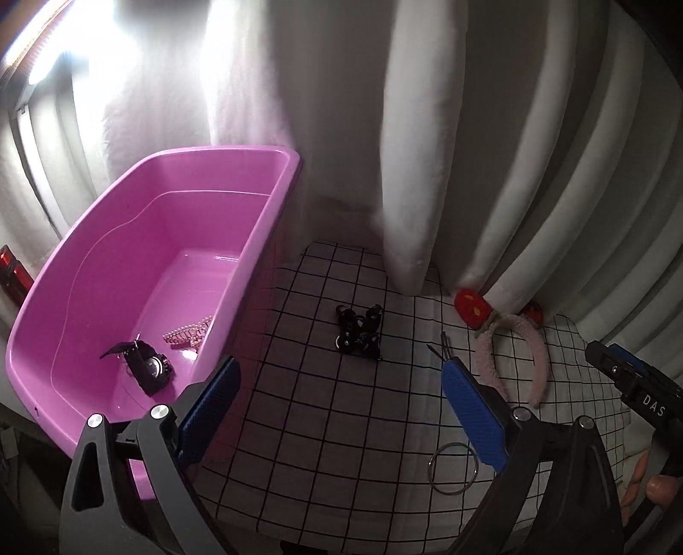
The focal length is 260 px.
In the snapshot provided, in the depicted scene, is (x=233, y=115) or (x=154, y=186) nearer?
(x=233, y=115)

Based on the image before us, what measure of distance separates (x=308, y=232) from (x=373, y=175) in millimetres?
145

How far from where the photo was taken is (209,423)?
0.243 ft

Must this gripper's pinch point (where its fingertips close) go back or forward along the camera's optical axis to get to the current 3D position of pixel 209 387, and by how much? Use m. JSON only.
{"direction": "back", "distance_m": 0.049}

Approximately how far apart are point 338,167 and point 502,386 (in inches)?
15.29

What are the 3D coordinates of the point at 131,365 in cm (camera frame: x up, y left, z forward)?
(-9.1, 24.3, 21.9)

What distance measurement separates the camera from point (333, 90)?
0.856 ft

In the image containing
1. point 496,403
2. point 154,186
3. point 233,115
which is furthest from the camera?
point 154,186

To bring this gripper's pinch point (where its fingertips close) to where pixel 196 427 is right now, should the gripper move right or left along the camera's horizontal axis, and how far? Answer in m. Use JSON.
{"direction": "left", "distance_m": 0.047}

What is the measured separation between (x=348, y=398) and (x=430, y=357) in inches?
5.01

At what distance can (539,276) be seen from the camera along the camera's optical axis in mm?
302

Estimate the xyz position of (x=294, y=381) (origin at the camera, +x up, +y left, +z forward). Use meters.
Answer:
(-0.116, 0.058, 0.302)

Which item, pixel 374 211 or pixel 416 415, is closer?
pixel 416 415

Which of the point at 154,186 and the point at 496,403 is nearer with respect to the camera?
the point at 496,403

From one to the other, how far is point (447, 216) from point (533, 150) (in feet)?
0.612

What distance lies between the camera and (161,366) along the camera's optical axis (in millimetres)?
259

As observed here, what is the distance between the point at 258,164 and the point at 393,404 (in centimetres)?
34.0

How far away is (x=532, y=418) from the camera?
0.060 m

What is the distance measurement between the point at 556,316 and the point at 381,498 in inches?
18.97

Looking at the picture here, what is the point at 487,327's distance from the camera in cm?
34.2

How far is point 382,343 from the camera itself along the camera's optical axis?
347 millimetres

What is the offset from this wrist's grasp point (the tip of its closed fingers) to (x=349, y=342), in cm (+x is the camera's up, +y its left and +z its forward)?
(-3.9, -0.9, 20.8)

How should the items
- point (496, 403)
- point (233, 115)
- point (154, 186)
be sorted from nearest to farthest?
point (496, 403) → point (233, 115) → point (154, 186)

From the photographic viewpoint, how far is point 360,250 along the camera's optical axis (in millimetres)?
456

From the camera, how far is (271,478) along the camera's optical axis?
223 mm

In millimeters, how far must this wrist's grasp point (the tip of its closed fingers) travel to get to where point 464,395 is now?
65

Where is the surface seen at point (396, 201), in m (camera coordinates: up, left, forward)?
(0.102, -0.065, 0.303)
